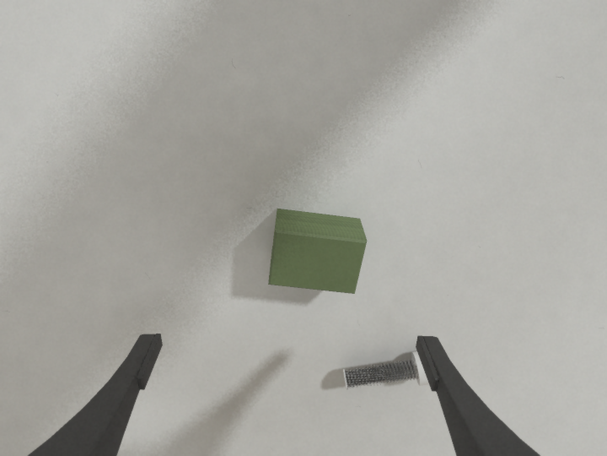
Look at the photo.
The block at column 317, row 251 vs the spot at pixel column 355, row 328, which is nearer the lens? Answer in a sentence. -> Between the block at column 317, row 251 and the spot at pixel column 355, row 328, the one more in the foreground is the block at column 317, row 251.
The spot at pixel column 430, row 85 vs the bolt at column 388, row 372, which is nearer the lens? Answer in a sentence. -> Between the spot at pixel column 430, row 85 and the bolt at column 388, row 372, the one more in the foreground is the spot at pixel column 430, row 85.
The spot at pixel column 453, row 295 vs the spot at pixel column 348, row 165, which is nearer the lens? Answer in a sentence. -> Between the spot at pixel column 453, row 295 and the spot at pixel column 348, row 165, the one more in the foreground is the spot at pixel column 348, row 165.
